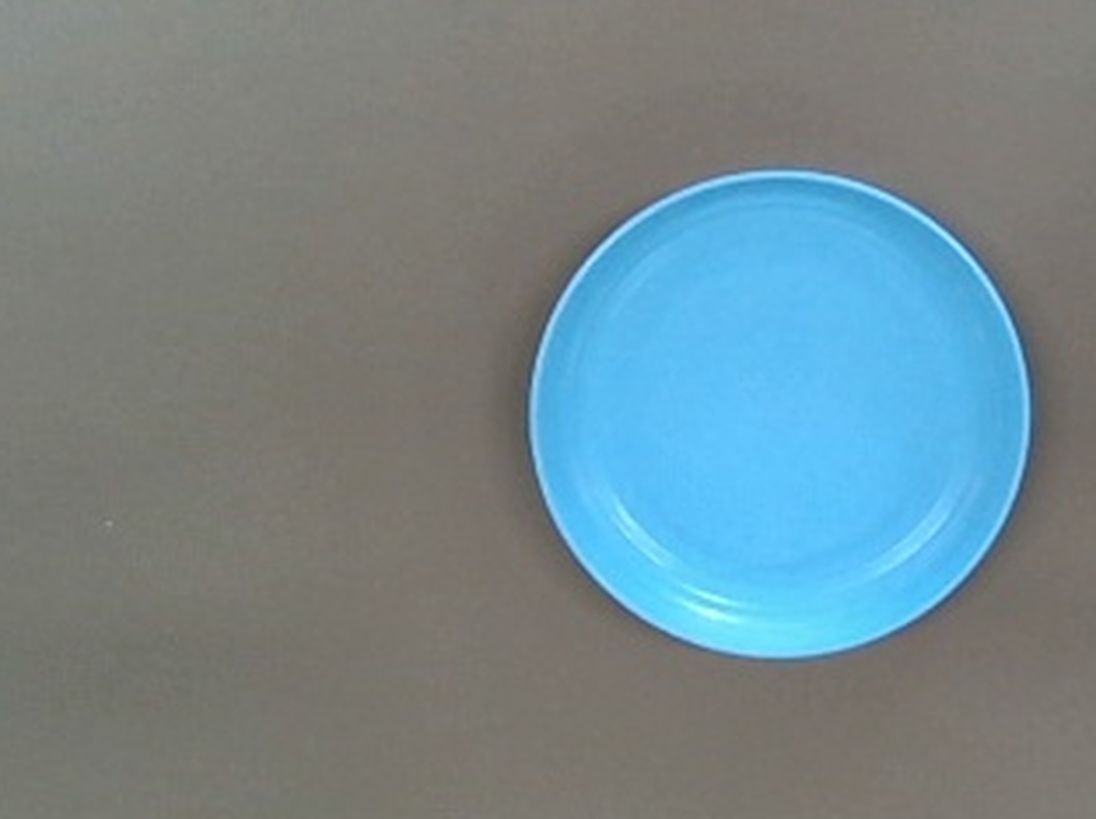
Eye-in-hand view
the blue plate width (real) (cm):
19.7
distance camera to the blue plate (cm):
55.0
